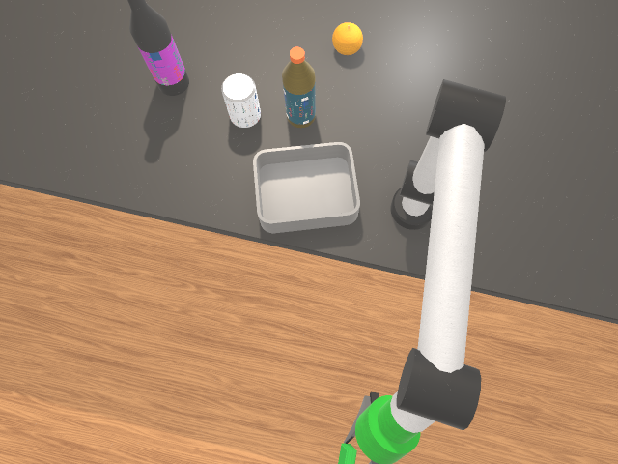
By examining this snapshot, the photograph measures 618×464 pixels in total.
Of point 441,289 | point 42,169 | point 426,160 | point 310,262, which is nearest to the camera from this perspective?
point 441,289

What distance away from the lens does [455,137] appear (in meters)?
0.592

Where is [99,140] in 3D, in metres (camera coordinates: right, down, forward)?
(-0.484, -0.212, 1.137)

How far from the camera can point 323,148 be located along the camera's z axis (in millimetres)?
1062

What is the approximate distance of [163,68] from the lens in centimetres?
108.1

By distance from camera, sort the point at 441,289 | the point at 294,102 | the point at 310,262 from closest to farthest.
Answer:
the point at 441,289 < the point at 294,102 < the point at 310,262

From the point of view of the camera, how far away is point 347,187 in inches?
42.58

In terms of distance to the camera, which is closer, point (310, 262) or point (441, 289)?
point (441, 289)

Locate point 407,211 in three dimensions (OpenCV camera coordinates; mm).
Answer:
(211, -44, 1013)

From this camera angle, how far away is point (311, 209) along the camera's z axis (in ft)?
3.495

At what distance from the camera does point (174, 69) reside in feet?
3.609

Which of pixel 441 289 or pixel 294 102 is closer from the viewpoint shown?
pixel 441 289

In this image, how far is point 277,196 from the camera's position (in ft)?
3.534

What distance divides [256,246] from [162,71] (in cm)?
77.1

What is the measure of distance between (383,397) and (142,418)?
1131mm

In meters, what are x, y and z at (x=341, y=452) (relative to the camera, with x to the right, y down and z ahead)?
(0.053, 0.359, 0.780)

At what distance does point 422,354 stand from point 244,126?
743mm

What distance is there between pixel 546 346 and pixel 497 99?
127.2 cm

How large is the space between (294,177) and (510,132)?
0.526 m

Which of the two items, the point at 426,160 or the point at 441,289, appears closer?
the point at 441,289

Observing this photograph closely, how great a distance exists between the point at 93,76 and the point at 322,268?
912 millimetres

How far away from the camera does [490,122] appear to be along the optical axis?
1.909 feet

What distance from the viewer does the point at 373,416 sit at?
0.651m
